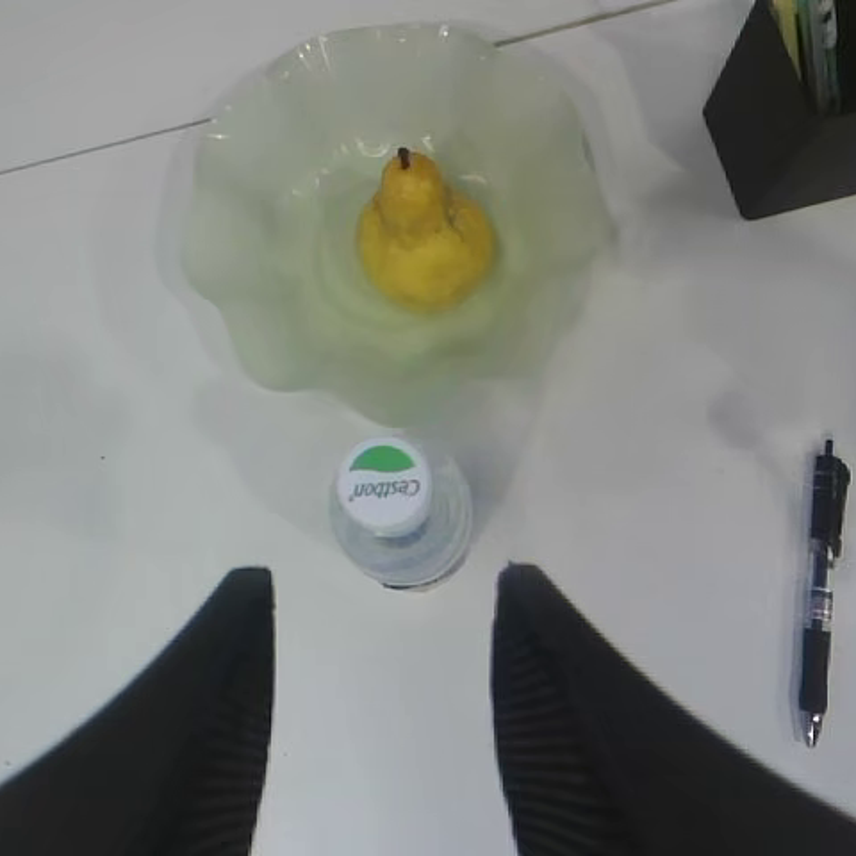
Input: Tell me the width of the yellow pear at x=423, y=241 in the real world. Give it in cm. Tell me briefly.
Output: Around 7.2 cm across.
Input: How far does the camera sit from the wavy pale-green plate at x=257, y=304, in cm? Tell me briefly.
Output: 46.4 cm from the camera.
